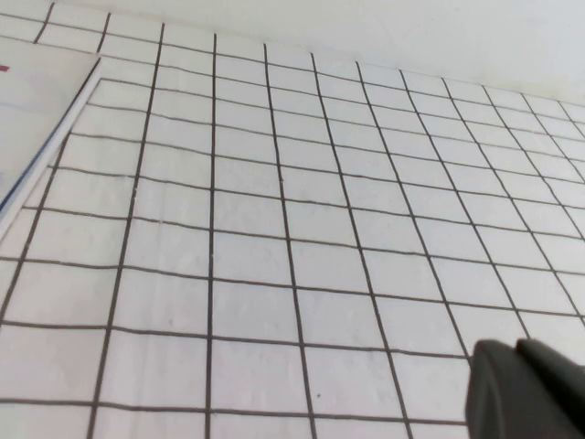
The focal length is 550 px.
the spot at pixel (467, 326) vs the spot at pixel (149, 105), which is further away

The spot at pixel (149, 105).

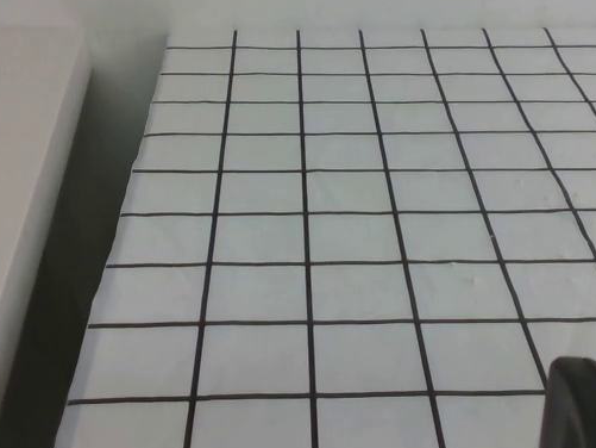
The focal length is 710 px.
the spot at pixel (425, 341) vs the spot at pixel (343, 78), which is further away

The spot at pixel (343, 78).

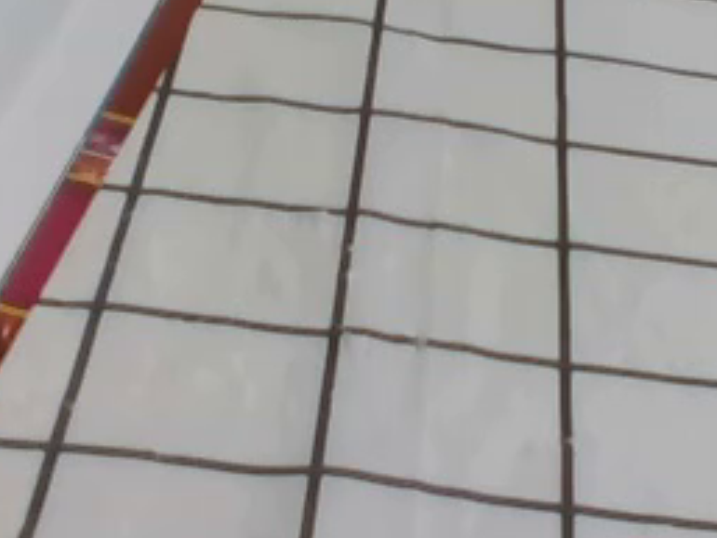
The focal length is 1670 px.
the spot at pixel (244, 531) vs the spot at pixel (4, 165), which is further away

The spot at pixel (4, 165).

